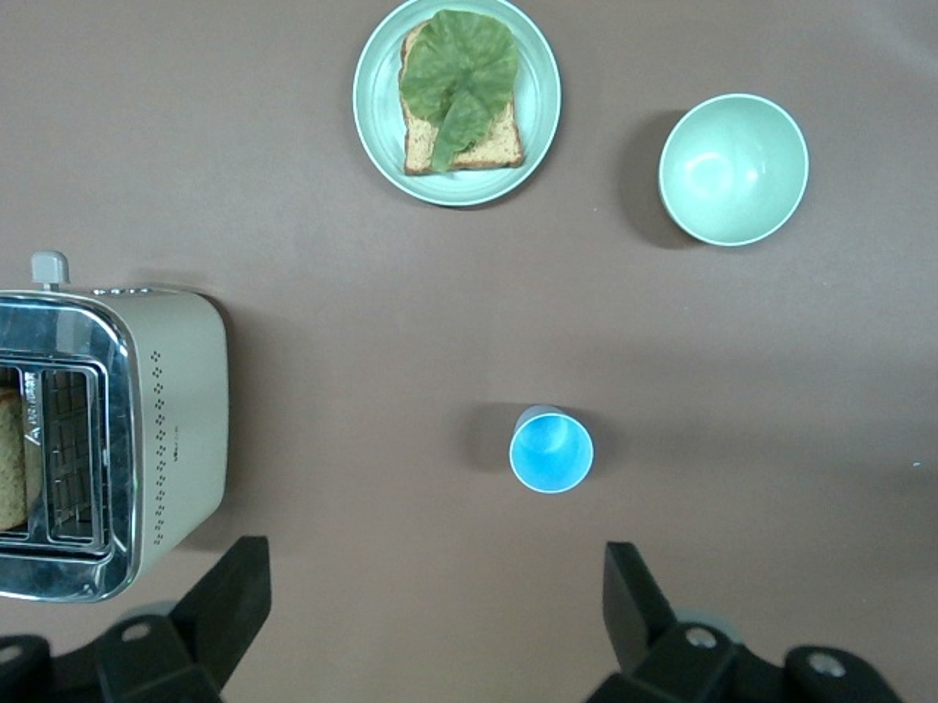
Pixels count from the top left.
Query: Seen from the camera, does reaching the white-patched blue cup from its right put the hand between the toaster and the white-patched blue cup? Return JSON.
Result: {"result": "no"}
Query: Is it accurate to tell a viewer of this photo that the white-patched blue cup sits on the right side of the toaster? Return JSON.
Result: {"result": "yes"}
